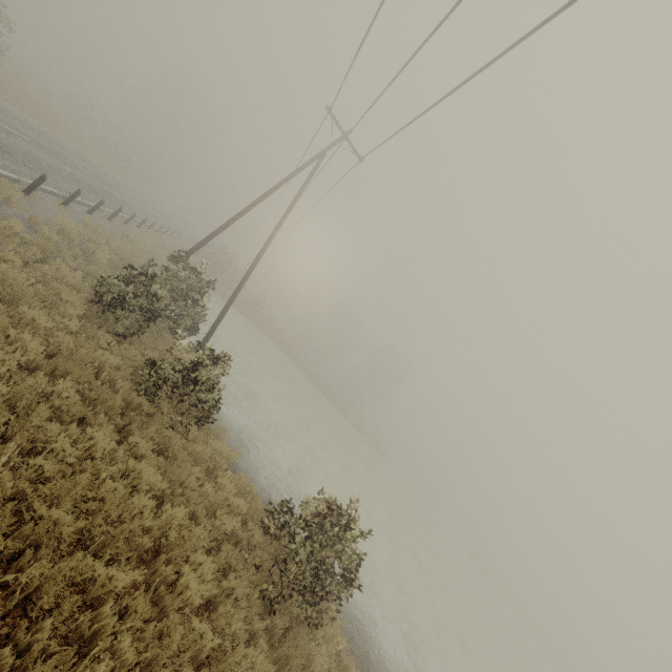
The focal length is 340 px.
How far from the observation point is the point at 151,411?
25.7 ft

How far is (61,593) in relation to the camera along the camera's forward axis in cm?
390

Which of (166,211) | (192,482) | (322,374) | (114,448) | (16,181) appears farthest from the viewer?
(322,374)

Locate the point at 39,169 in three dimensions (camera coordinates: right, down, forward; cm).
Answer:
(-1304, -732, 1477)

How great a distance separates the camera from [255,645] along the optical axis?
19.6 feet

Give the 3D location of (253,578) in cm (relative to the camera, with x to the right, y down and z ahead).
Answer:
(-158, 463, 643)

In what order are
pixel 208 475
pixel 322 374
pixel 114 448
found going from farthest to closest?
pixel 322 374
pixel 208 475
pixel 114 448

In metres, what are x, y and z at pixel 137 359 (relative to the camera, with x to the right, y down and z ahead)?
(-5.60, 0.66, 9.45)

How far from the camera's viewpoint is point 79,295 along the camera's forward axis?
9109 mm

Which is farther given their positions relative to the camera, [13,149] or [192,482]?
[13,149]

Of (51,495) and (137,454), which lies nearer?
(51,495)

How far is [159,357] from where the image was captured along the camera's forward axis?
33.0ft

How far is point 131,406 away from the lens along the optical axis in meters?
7.66

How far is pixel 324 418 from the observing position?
34250 millimetres

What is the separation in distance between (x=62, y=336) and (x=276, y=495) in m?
7.97

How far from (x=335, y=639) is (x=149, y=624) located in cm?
503

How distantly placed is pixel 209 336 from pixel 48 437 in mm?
11156

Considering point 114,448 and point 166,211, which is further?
point 166,211

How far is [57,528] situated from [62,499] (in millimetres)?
651

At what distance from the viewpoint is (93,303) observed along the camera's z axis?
29.2 feet

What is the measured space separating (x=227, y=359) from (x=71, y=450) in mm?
4191

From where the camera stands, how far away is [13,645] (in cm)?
349
